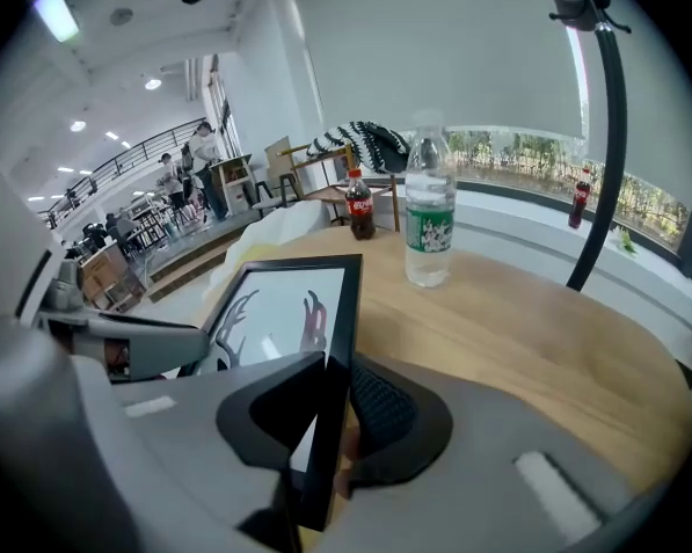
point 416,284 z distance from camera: 281mm
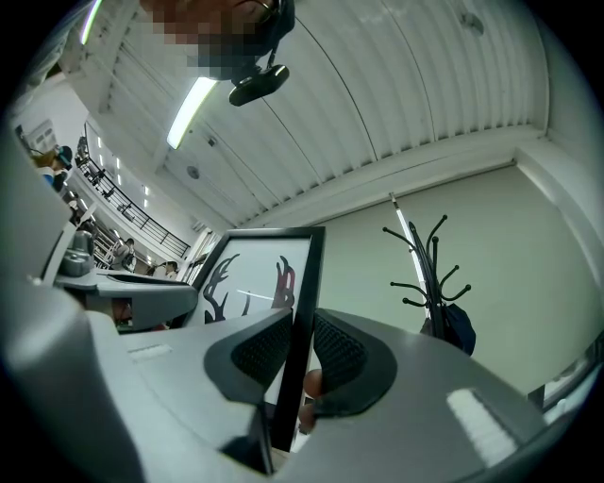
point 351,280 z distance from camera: 1215mm
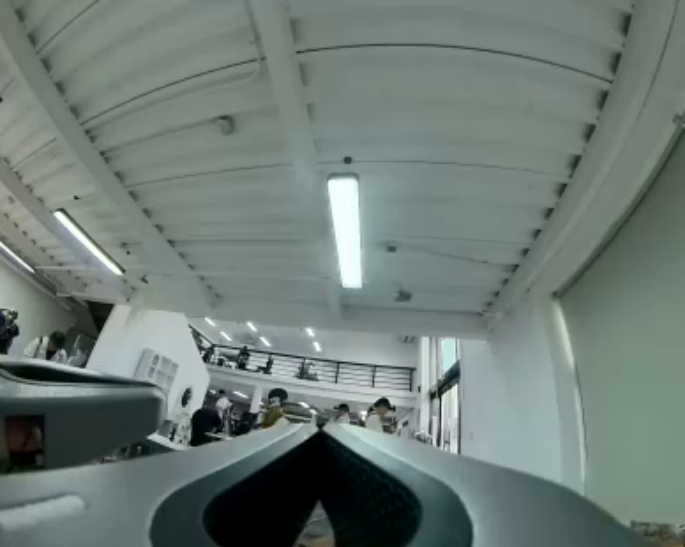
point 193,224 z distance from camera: 2458mm
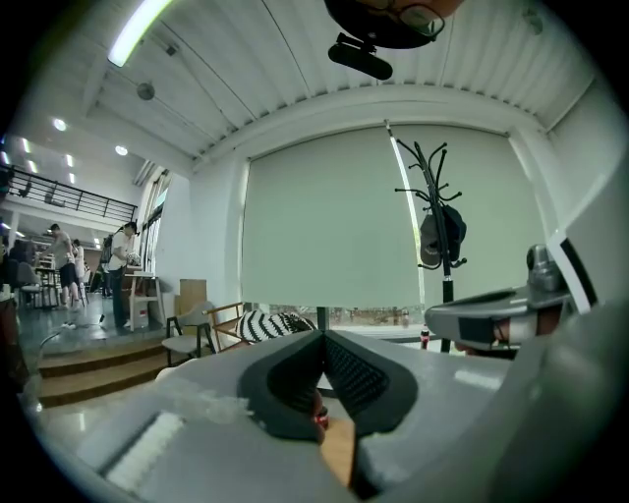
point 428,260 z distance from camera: 700mm
